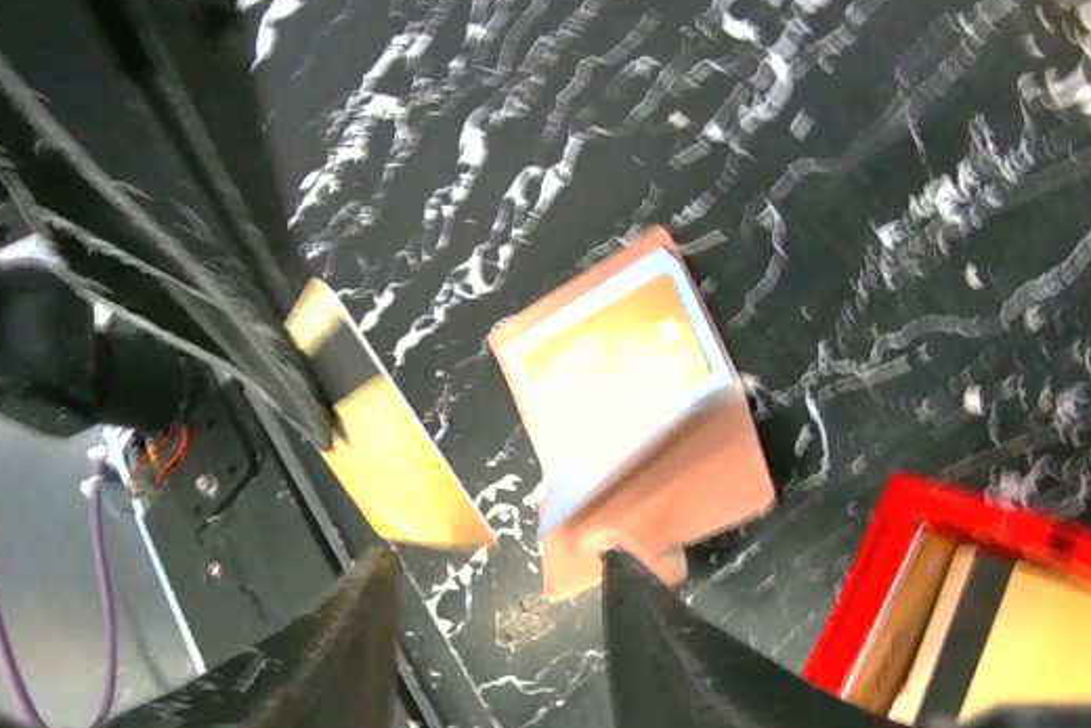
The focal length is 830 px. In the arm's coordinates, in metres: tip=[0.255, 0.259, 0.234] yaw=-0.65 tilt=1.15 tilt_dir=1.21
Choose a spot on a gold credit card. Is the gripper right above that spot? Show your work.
Gold credit card: at (387, 458)
Where the gripper would land: (808, 599)
Offset right in the image ≈ -0.019 m
Offset up in the image ≈ 0.022 m
Image right, in the arm's axes = (cos(yaw), sin(yaw)) = (cos(-0.65), sin(-0.65)) = (0.796, -0.605)
Image up, in the arm's axes = (-sin(yaw), cos(yaw)) = (0.605, 0.796)
Move = offset right × image right + offset up × image up = -0.019 × (0.796, -0.605) + 0.022 × (0.605, 0.796) = (-0.002, 0.029) m
Goal = tip + move = (0.255, 0.259) + (-0.002, 0.029) = (0.253, 0.288) m
Distance to move = √((-0.002)² + 0.029²) = 0.029 m
Lined up (within 0.02 m)? 0.029 ≥ 0.02, so no
